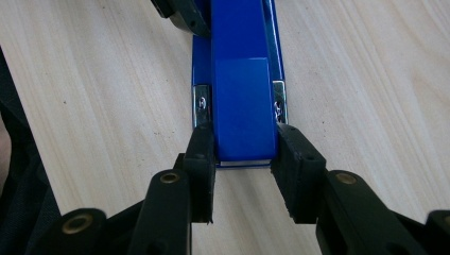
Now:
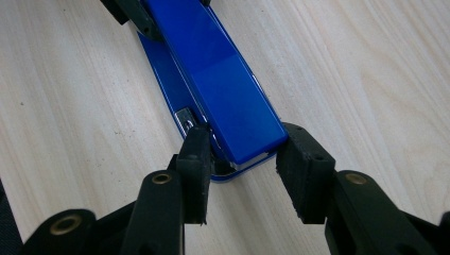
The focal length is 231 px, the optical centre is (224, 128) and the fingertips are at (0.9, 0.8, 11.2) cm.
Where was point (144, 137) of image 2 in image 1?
[184, 138]
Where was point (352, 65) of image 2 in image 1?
[403, 67]
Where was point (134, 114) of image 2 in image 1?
[173, 114]
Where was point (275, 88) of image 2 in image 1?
[318, 91]
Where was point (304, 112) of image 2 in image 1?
[348, 116]
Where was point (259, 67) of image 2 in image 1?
[302, 68]
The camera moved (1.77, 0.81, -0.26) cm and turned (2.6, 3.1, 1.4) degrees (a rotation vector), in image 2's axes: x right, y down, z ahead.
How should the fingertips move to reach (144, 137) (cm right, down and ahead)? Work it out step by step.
In image 1: (184, 138)
Lens distortion: small
Corrected for the turn = (184, 138) rotated by (-2.6, -3.1, -1.4) degrees = (171, 150)
Parallax in x = 171 − 144 = 27 px
Pixels from centre = 171 − 224 = -53 px
Depth = (focal length × move right − pixels from centre × move ahead) ÷ parallax = (231 × 1.77 − (-53) × (-0.26)) ÷ 27 = (408.87 − 13.78) ÷ 27 = 395.09 ÷ 27 = 14.6 cm
Right of the camera = (x − centre x) × depth ÷ focal length = (144 − 224) × 14.6 ÷ 231 = -5.1 cm
Down from the camera = (y − centre y) × depth ÷ focal length = (137 − 128) × 14.6 ÷ 231 = 0.6 cm
From the fingertips = (right, down, depth) − fingertips = (-5.1, 0.6, 14.6) − (0.9, 0.8, 11.2) = (-6.0, -0.2, 3.4) cm
Between the fingers? no
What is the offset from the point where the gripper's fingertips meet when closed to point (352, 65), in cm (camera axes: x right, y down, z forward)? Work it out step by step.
In image 1: (403, 67)
Lens distortion: small
Corrected for the turn = (403, 67) rotated by (-2.6, -3.1, -1.4) degrees = (381, 76)
Parallax in x = 381 − 352 = 29 px
Pixels from centre = 381 − 224 = 157 px
Depth = (focal length × move right − pixels from centre × move ahead) ÷ parallax = (231 × 1.77 − 157 × (-0.26)) ÷ 29 = (408.87 − (-40.82)) ÷ 29 = 449.69 ÷ 29 = 15.5 cm
Right of the camera = (x − centre x) × depth ÷ focal length = (352 − 224) × 15.5 ÷ 231 = 8.6 cm
Down from the camera = (y − centre y) × depth ÷ focal length = (65 − 128) × 15.5 ÷ 231 = -4.2 cm
From the fingertips = (right, down, depth) − fingertips = (8.6, -4.2, 15.5) − (0.9, 0.8, 11.2) = (7.7, -5.0, 4.3) cm
Between the fingers? no
